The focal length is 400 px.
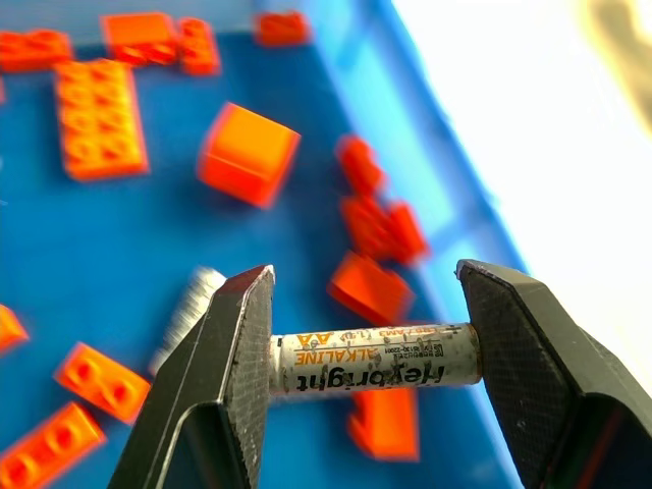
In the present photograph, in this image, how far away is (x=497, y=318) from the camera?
0.08 meters

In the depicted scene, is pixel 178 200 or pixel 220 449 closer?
pixel 220 449

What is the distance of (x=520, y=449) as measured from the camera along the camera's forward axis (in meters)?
0.07

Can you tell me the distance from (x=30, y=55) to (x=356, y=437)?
22.0cm

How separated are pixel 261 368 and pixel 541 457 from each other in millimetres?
53

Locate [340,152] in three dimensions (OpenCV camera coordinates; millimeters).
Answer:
(10, -46, 201)

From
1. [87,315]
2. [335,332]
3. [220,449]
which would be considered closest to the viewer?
[220,449]

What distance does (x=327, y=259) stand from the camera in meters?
0.18

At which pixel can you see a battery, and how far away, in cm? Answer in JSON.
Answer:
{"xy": [372, 360], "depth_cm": 9.1}

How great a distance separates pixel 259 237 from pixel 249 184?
0.081 feet

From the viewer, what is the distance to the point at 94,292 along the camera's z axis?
0.16m

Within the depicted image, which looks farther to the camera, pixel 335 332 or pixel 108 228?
pixel 108 228

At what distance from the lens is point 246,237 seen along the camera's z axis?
0.18 meters

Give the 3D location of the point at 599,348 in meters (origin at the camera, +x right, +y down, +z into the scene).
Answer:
(0.045, 0.017, 0.064)

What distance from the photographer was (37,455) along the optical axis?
5.06 inches

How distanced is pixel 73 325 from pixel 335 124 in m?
0.15

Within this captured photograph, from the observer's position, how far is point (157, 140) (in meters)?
0.19

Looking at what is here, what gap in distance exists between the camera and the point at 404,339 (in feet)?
0.30
